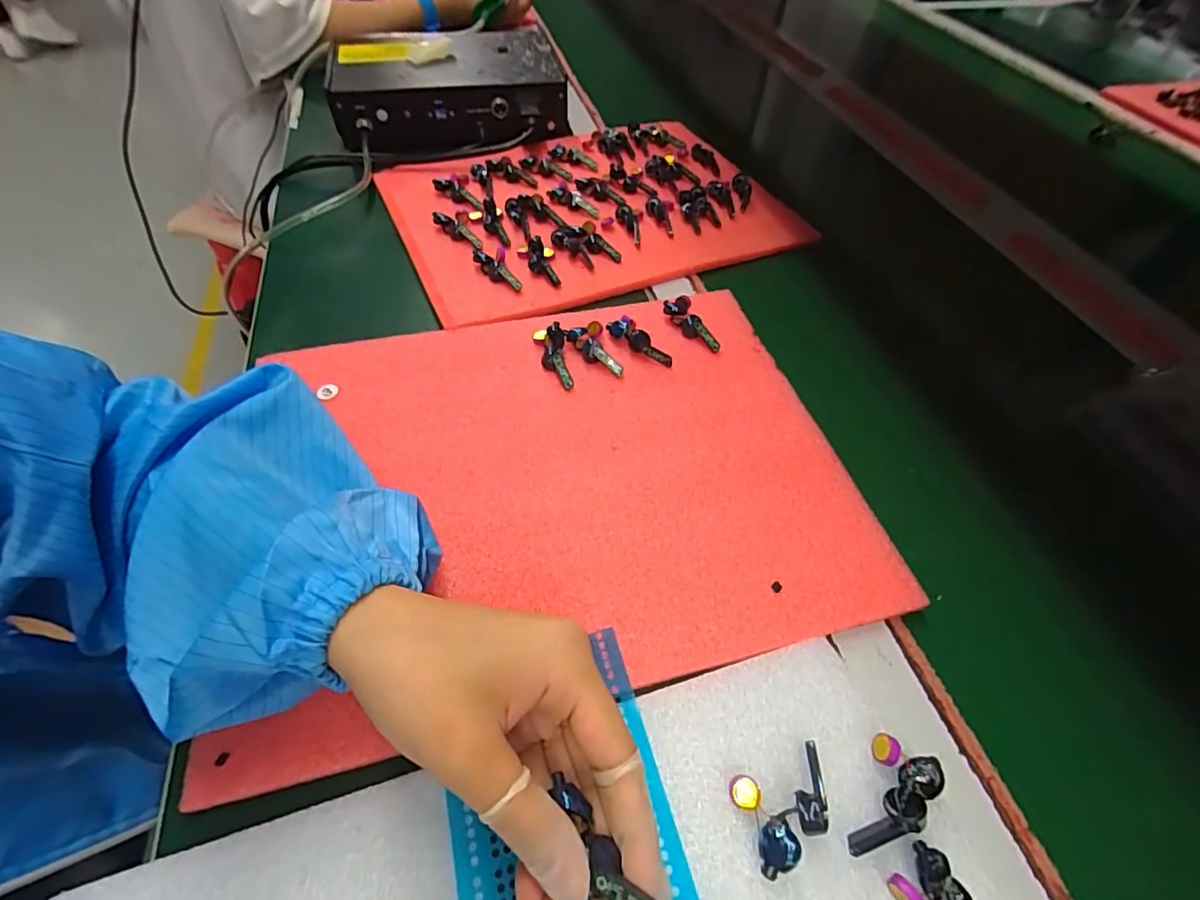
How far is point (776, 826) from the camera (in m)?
0.203
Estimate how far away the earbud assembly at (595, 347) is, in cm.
36.7
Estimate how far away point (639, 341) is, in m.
0.367
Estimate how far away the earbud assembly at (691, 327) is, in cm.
39.1
